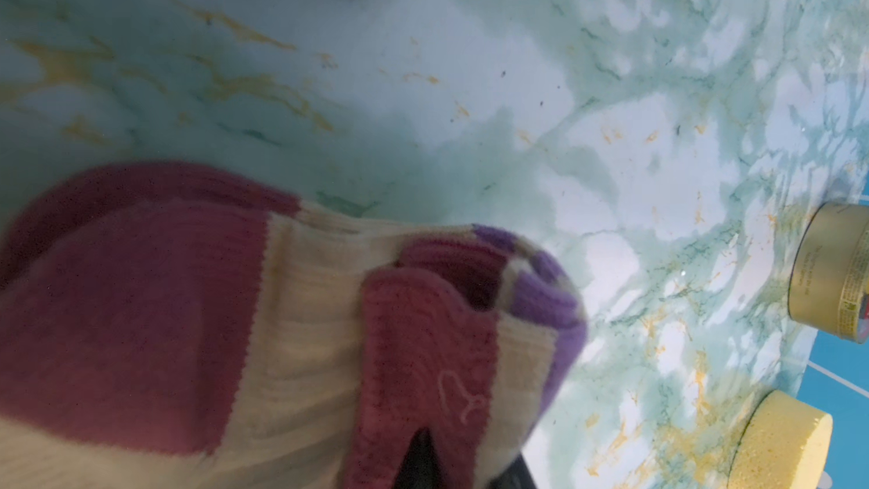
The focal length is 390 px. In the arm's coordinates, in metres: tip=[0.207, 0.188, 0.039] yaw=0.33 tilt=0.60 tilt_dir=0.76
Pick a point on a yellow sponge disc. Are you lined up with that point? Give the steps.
Yellow sponge disc: at (786, 441)
Going straight down, the gripper lands at: (402, 383)
Offset right in the picture ~ 0.296 m
Offset up in the picture ~ -0.141 m
Picture right, in the arm's axes = (cos(yaw), sin(yaw)) = (cos(0.33), sin(0.33)) = (0.946, 0.324)
Picture up, in the arm's axes = (-sin(yaw), cos(yaw)) = (-0.324, 0.946)
Move = offset right * picture right + offset up * picture up = 0.296 * (0.946, 0.324) + (-0.141) * (-0.324, 0.946) = (0.326, -0.037) m
Goal = tip + move = (0.207, 0.188) + (0.326, -0.037) = (0.533, 0.151) m
Length of the move = sqrt(0.326**2 + (-0.037)**2) = 0.328 m
Lined up (within 0.02 m)? 0.328 >= 0.02, so no
